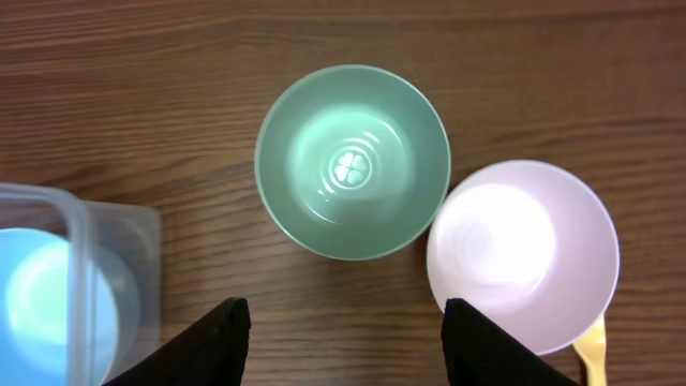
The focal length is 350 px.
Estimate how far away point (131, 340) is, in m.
0.246
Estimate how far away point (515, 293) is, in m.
0.254
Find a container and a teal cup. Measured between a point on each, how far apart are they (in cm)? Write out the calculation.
Container: pixel (79, 246), depth: about 15.8 cm
Teal cup: pixel (354, 149), depth: about 25.8 cm
Gap in the image plane: about 14.2 cm
Depth gap = 25.8 - 15.8 = 10.0 cm
Straight-line distance = sqrt(gap in the image plane^2 + depth gap^2) = sqrt(14.2^2 + 10.0^2) = 17.4 cm
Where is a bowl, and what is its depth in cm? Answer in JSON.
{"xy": [522, 250], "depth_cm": 25.5}
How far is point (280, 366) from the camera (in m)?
0.254
